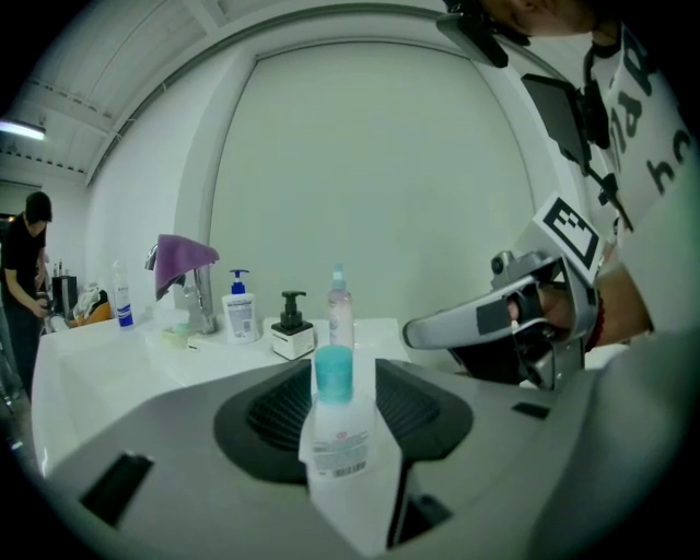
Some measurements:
Operator: How far into the scene is the black pump bottle @ (292, 329), counting from the camera? Report lengths in cm. Tell me briefly.
Robot: The camera is 29.7 centimeters from the black pump bottle @ (292, 329).
Operator: I wonder if the surface at (293, 225) is further away from the camera than the tap @ (200, 301). (Y/N)
Robot: Y
Operator: For this image, determine the depth of the white pump bottle @ (238, 312). Report lengths in cm. Tell me briefly.
Robot: I'd estimate 30.0 centimeters.
Operator: From the camera's point of view, is the surface at (352, 266) or the teal cap @ (334, 375) farther away? Tell me briefly.
Robot: That would be the surface at (352, 266).
Operator: Under 20 centimeters from the camera, the pink spray bottle @ (340, 307)? (Y/N)
Robot: N
Operator: need distance the surface at (280, 206) to the white pump bottle @ (238, 312)
Report lengths in cm. Tell me briefly.
Robot: It's about 42.8 centimeters.
Operator: How far into the scene is the surface at (280, 206), counting from the camera? Report lengths in cm. Tell me briefly.
Robot: I'd say 55.4 centimeters.
Operator: Which is closest to the camera between the surface at (275, 255) and the surface at (208, 352)? Tell me briefly.
Robot: The nearer one is the surface at (208, 352).
